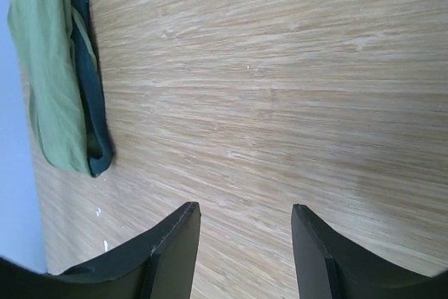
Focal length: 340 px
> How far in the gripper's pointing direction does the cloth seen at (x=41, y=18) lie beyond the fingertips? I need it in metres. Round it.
about 0.25 m
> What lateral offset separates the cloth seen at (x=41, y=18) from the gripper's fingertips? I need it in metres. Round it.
left by 0.20 m
